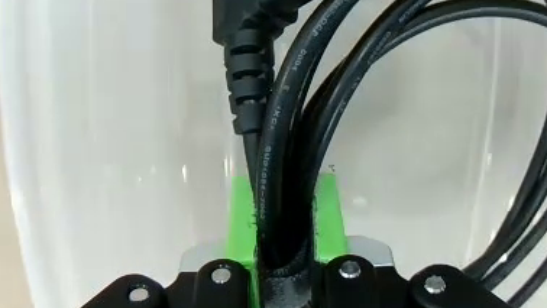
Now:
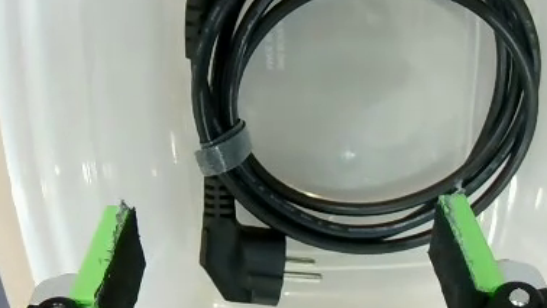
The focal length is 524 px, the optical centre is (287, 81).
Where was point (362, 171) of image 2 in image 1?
[371, 211]
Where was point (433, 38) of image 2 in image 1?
[448, 80]
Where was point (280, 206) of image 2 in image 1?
hidden
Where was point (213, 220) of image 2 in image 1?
hidden
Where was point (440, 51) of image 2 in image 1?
[454, 93]
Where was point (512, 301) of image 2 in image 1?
on the gripper
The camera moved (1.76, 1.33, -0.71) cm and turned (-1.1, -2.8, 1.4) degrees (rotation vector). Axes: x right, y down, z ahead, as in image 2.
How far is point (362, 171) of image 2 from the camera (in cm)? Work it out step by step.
Match in image 1: (371, 211)
Lens distortion: small
Without the rotation = (371, 211) rotated by (1.1, 2.8, -1.4) degrees = (400, 199)
Parallax in x = 400 − 362 = 38 px
Pixels from centre = 400 − 287 = 113 px
Depth = (focal length × move right − pixels from centre × move ahead) / parallax = (524 × 1.76 − 113 × (-0.71)) / 38 = (922.24 − (-80.23)) / 38 = 1002.47 / 38 = 26.4 cm
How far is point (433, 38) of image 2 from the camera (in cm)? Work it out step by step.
Match in image 1: (448, 80)
Lens distortion: small
Without the rotation = (448, 80) rotated by (1.1, 2.8, -1.4) degrees = (476, 66)
Parallax in x = 476 − 433 = 43 px
Pixels from centre = 476 − 287 = 189 px
Depth = (focal length × move right − pixels from centre × move ahead) / parallax = (524 × 1.76 − 189 × (-0.71)) / 43 = (922.24 − (-134.19)) / 43 = 1056.43 / 43 = 24.6 cm
